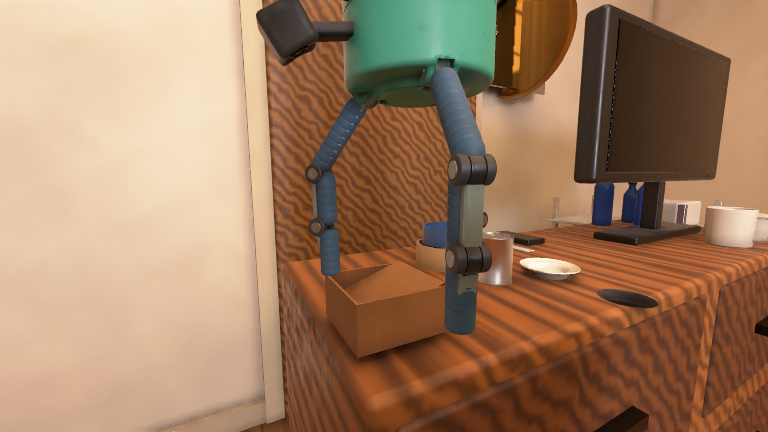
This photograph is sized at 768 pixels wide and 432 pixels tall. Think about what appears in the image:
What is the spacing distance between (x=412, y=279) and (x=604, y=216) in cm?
115.5

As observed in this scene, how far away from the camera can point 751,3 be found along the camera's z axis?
182.0 cm

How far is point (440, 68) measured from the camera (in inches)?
6.32

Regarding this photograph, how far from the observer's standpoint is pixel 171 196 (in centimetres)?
102.9

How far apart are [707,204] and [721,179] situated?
175 millimetres

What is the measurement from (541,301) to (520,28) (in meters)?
1.55

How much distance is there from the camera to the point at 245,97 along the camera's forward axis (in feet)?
3.55

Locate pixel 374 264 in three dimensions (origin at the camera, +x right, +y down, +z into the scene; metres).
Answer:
(-0.022, 0.113, 0.703)

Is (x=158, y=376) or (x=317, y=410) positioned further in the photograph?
(x=158, y=376)

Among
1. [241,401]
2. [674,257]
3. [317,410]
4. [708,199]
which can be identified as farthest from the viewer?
[708,199]

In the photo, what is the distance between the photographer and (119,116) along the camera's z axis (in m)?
0.94

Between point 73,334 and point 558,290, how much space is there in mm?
1376

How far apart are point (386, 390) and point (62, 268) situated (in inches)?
46.15

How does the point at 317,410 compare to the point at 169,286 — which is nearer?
the point at 317,410

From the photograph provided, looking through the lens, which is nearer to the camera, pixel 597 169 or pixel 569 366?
pixel 569 366

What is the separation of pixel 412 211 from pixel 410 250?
563 millimetres

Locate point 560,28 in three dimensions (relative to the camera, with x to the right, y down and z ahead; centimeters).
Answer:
(78.6, -83.5, 134.7)

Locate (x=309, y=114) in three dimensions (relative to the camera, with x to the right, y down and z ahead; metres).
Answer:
(-0.278, -0.378, 1.127)

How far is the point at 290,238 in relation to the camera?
3.761ft

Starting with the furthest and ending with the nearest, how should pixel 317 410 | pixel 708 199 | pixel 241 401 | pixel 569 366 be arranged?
pixel 708 199 > pixel 241 401 > pixel 317 410 > pixel 569 366

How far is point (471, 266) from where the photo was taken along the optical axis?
139mm

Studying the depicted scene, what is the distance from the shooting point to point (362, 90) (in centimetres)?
20.8

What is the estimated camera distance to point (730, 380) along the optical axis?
0.72 metres
